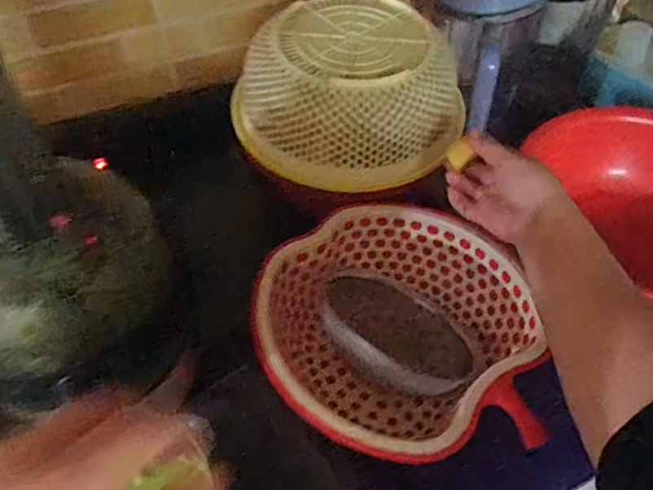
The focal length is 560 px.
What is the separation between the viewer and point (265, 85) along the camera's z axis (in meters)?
0.647

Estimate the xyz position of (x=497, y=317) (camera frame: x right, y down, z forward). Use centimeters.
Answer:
(18.5, 7.9, 60.5)

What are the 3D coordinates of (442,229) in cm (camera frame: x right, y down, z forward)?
(13.2, -1.8, 63.4)

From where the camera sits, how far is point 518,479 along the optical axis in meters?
0.475

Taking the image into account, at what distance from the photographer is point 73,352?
1.357 feet

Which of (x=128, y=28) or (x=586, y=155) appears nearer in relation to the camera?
(x=128, y=28)

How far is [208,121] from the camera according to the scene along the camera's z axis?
850 mm

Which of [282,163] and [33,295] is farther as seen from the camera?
[282,163]

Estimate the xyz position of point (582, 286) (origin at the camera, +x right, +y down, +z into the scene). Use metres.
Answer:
(0.207, 0.034, 0.452)

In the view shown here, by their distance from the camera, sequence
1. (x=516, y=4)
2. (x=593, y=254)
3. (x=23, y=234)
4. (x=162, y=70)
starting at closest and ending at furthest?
(x=23, y=234), (x=593, y=254), (x=516, y=4), (x=162, y=70)

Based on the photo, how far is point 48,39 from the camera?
2.210ft

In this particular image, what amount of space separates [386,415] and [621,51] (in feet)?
2.376

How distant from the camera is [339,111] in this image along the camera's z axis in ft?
1.954

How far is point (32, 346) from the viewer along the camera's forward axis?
406 mm

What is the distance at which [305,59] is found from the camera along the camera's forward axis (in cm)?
61.5

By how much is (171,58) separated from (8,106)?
44.1cm

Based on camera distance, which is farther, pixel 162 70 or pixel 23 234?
pixel 162 70

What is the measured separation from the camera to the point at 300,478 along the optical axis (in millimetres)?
530

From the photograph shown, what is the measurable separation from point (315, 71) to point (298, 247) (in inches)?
7.55

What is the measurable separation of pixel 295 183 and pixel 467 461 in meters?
0.342

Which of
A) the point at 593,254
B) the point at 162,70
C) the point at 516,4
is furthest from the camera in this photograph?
the point at 162,70

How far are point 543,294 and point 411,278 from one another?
0.211 metres

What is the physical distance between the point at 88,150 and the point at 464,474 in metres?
0.671
